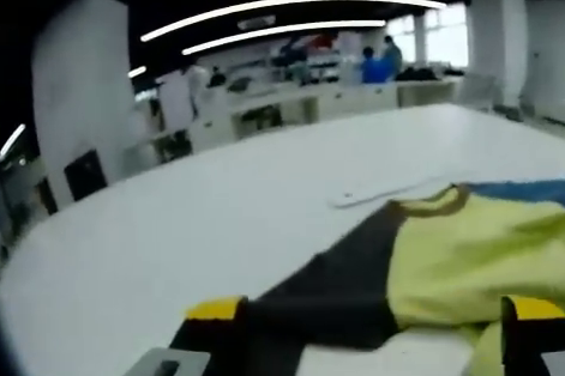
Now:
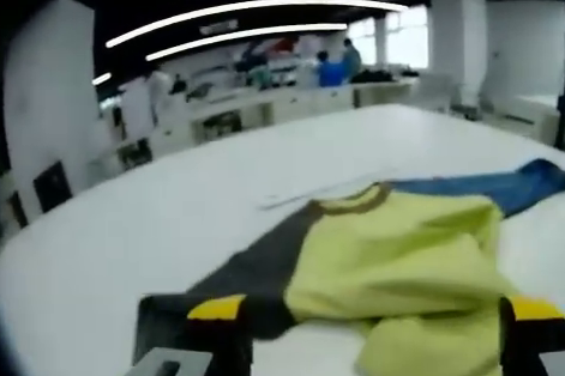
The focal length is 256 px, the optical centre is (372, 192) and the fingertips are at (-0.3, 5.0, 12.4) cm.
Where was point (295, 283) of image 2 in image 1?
[392, 287]
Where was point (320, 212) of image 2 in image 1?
[403, 213]
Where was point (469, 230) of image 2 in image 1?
[551, 236]
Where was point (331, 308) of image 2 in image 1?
[434, 313]
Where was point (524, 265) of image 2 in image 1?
out of view
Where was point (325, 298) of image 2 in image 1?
[426, 304]
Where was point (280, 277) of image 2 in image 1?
[373, 281]
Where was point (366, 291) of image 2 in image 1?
[467, 296]
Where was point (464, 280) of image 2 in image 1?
[564, 284]
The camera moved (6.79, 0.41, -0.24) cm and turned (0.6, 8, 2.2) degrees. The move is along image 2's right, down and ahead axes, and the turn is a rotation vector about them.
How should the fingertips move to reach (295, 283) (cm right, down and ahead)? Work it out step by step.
Match in image 1: (392, 287)
Lens distortion: too large to triangulate
Depth: about 23.4 cm
Right of the camera: about -7.6 cm
Down from the camera: about 9.0 cm
Offset = (right, down, depth) - fingertips = (-7.6, 9.0, 23.4) - (-0.3, 5.0, 12.4) = (-7.3, 4.0, 11.0) cm
Would closing now pinch that exact spot? no
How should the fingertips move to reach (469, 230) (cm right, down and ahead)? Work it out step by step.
Match in image 1: (551, 236)
Lens distortion: too large to triangulate
Depth: about 27.9 cm
Right of the camera: about 11.2 cm
Down from the camera: about 4.4 cm
Offset = (right, down, depth) - fingertips = (11.2, 4.4, 27.9) - (-0.3, 5.0, 12.4) = (11.5, -0.6, 15.5) cm
Would closing now pinch that exact spot? no
